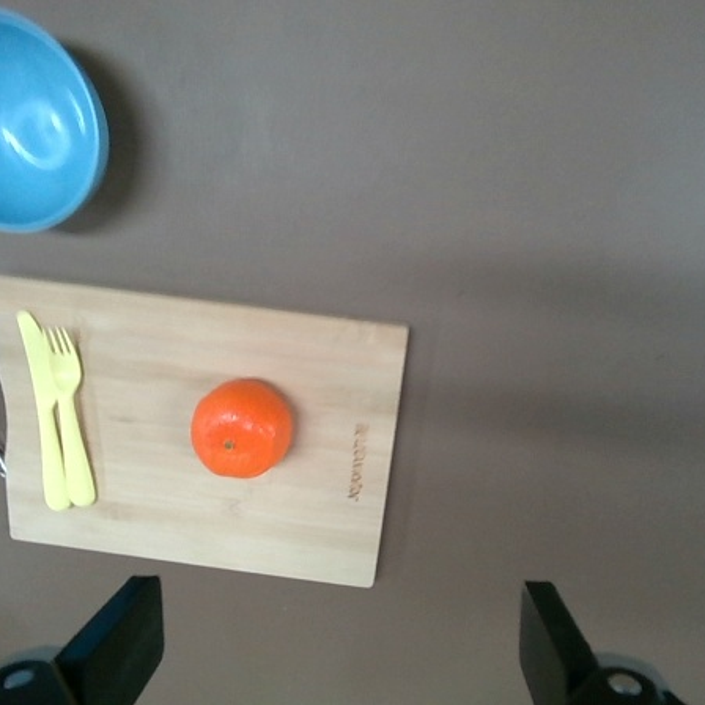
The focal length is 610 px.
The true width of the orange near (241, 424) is 7.7 centimetres.
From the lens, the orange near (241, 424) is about 44.2 centimetres away.
